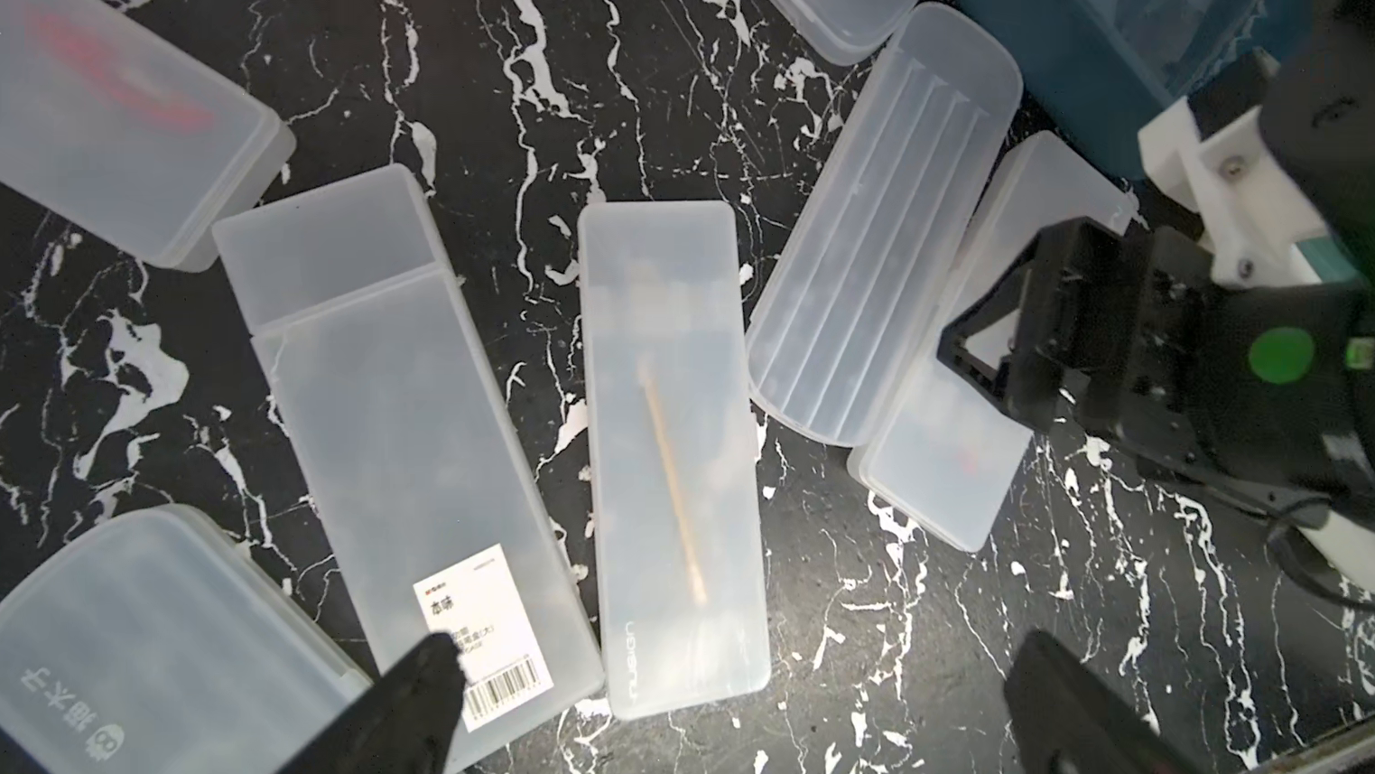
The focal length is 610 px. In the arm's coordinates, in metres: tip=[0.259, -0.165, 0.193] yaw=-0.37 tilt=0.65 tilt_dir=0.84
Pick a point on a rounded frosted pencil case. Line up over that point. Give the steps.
Rounded frosted pencil case: pixel (157, 666)
Spot straight below the gripper: (638, 508)
Offset right in the picture ~ -0.164 m
Offset up in the picture ~ -0.045 m
Picture right, in the arm's axes = (cos(yaw), sin(yaw)) = (cos(-0.37), sin(-0.37)) = (0.932, -0.362)
Picture up, in the arm's axes = (-sin(yaw), cos(yaw)) = (0.362, 0.932)
Move = offset right * picture right + offset up * picture up = -0.164 * (0.932, -0.362) + (-0.045) * (0.362, 0.932) = (-0.169, 0.017) m
Target = tip + move = (0.259, -0.165) + (-0.169, 0.017) = (0.090, -0.148) m
Length of the move = sqrt((-0.169)**2 + 0.017**2) = 0.170 m
Lined up before moving (within 0.02 m)? 0.170 >= 0.02, so no
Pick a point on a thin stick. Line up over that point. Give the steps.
Thin stick: pixel (673, 452)
Spot straight below the gripper: (638, 508)
Offset right in the picture ~ 0.015 m
Offset up in the picture ~ 0.021 m
Picture right, in the arm's axes = (cos(yaw), sin(yaw)) = (cos(-0.37), sin(-0.37)) = (0.932, -0.362)
Picture up, in the arm's axes = (-sin(yaw), cos(yaw)) = (0.362, 0.932)
Move = offset right * picture right + offset up * picture up = 0.015 * (0.932, -0.362) + 0.021 * (0.362, 0.932) = (0.022, 0.014) m
Target = tip + move = (0.259, -0.165) + (0.022, 0.014) = (0.281, -0.151) m
Length of the move = sqrt(0.022**2 + 0.014**2) = 0.026 m
Lined up before moving (within 0.02 m)? 0.026 >= 0.02, so no
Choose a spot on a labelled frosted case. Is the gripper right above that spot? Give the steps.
Labelled frosted case: pixel (419, 452)
Spot straight below the gripper: (638, 508)
Offset right in the picture ~ -0.083 m
Offset up in the picture ~ 0.023 m
Picture right, in the arm's axes = (cos(yaw), sin(yaw)) = (cos(-0.37), sin(-0.37)) = (0.932, -0.362)
Picture up, in the arm's axes = (-sin(yaw), cos(yaw)) = (0.362, 0.932)
Move = offset right * picture right + offset up * picture up = -0.083 * (0.932, -0.362) + 0.023 * (0.362, 0.932) = (-0.069, 0.051) m
Target = tip + move = (0.259, -0.165) + (-0.069, 0.051) = (0.190, -0.114) m
Length of the move = sqrt((-0.069)**2 + 0.051**2) = 0.086 m
Lined up (within 0.02 m)? 0.086 >= 0.02, so no
